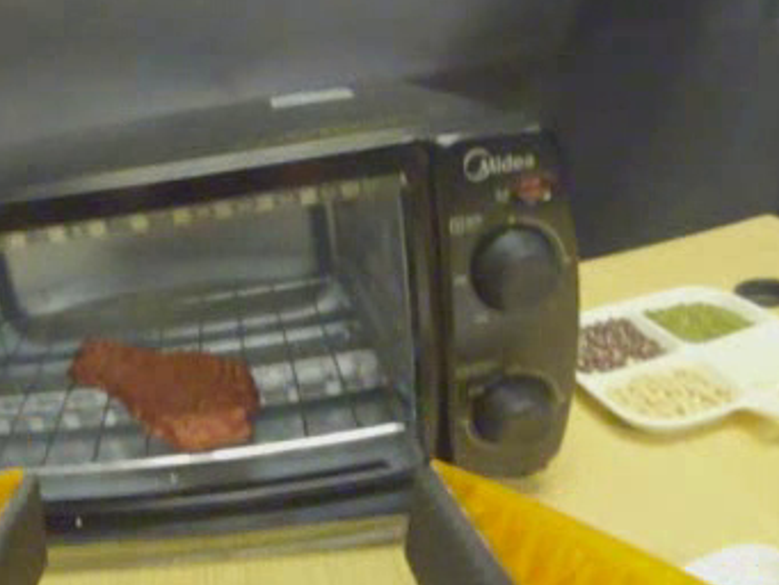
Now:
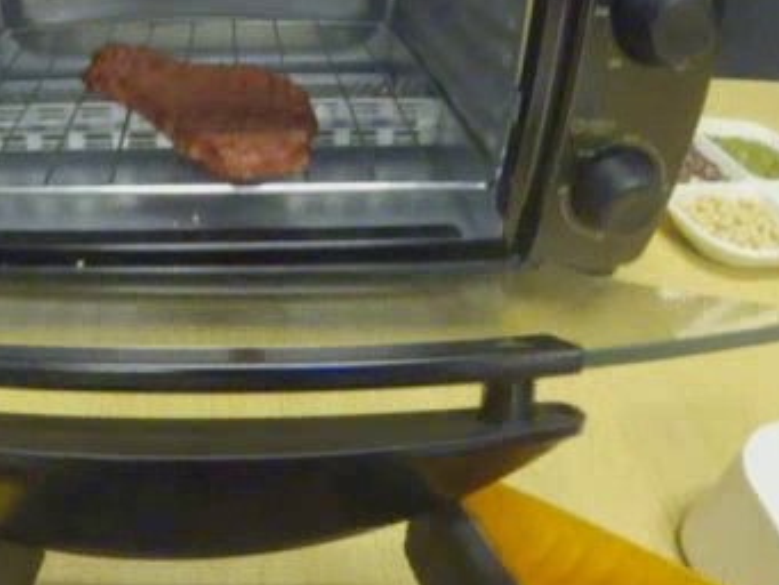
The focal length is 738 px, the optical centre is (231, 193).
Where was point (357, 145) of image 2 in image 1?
[299, 399]
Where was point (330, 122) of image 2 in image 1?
[276, 383]
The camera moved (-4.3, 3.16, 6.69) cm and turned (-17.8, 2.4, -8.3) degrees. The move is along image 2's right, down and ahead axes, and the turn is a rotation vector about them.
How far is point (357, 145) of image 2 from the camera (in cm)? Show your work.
Same point in image 1: (299, 399)
Lens distortion: too large to triangulate
Depth ≈ 31.1 cm
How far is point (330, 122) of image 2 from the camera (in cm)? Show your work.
Same point in image 1: (276, 383)
Lens distortion: too large to triangulate
Depth ≈ 32.9 cm
